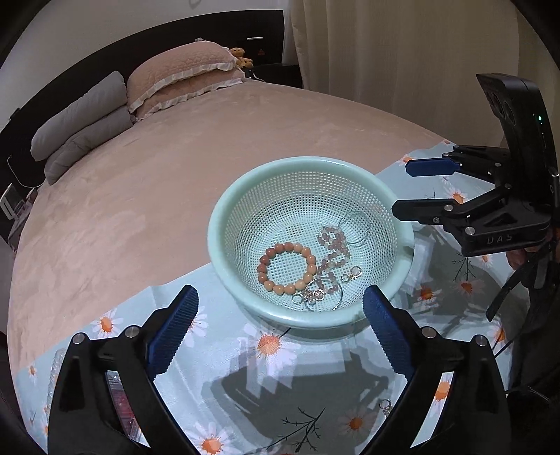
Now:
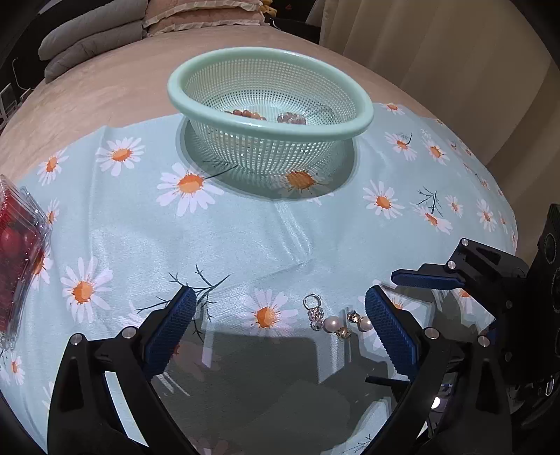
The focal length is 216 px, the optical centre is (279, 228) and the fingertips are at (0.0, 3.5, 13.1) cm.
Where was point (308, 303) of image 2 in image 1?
[382, 405]
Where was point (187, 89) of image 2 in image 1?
[228, 248]
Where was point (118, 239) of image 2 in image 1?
[226, 404]
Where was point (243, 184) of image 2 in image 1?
[313, 332]
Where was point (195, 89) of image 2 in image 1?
[233, 239]
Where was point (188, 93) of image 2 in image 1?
[230, 257]
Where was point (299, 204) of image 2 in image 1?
[363, 333]
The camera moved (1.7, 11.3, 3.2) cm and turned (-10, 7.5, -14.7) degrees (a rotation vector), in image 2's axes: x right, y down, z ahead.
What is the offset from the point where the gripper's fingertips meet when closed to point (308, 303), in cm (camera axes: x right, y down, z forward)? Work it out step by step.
Same point in image 1: (382, 405)
Lens distortion: too large to triangulate
Estimated depth ≈ 15.0 cm
Right of the camera ≈ 2.1 cm
Down from the camera ≈ 5.5 cm
From the fingertips = (right, down, depth) - fingertips = (2.1, 5.5, 15.0) - (0.0, 3.5, 13.1) = (2.1, 2.0, 1.9) cm
Would closing now pinch that exact spot? no
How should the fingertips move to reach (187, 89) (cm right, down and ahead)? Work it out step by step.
Same point in image 1: (228, 248)
Lens distortion: too large to triangulate
Estimated depth ≈ 17.5 cm
Right of the camera ≈ -9.5 cm
Down from the camera ≈ -14.4 cm
From the fingertips = (right, down, depth) - fingertips = (-9.5, -14.4, 17.5) - (0.0, 3.5, 13.1) = (-9.5, -17.9, 4.4) cm
Would closing now pinch that exact spot? no
